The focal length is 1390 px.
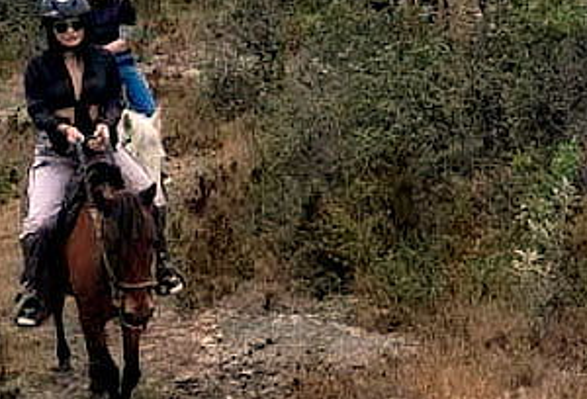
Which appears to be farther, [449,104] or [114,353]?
[449,104]

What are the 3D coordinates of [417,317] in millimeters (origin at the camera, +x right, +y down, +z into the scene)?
(779, 743, 8685)

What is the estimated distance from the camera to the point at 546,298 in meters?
8.30

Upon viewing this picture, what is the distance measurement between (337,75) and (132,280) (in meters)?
4.75

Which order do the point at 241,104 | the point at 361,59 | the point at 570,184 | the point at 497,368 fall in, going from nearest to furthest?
the point at 497,368, the point at 570,184, the point at 361,59, the point at 241,104

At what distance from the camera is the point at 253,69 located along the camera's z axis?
14.2 m

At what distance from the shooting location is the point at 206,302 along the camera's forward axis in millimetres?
9545

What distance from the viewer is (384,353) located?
8383mm

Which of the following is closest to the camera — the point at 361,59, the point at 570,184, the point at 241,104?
the point at 570,184

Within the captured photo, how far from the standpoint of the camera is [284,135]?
440 inches

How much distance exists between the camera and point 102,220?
7.23 metres

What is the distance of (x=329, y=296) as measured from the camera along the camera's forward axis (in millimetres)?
9503

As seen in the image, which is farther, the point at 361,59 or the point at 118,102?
the point at 361,59

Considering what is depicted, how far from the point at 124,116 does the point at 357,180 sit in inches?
81.9

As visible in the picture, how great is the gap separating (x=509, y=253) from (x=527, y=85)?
1.86 meters

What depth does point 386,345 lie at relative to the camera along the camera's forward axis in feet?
28.0

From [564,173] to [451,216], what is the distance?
96 centimetres

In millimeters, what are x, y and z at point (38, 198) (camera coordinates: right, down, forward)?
(-1435, -6, 7868)

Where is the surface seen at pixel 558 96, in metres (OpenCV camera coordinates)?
(1.99, -0.77, 10.33)

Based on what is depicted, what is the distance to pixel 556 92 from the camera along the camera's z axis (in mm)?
10330

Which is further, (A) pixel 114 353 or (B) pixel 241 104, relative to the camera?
(B) pixel 241 104

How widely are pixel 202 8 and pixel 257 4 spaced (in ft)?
12.4

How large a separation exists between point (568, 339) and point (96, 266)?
8.85 ft
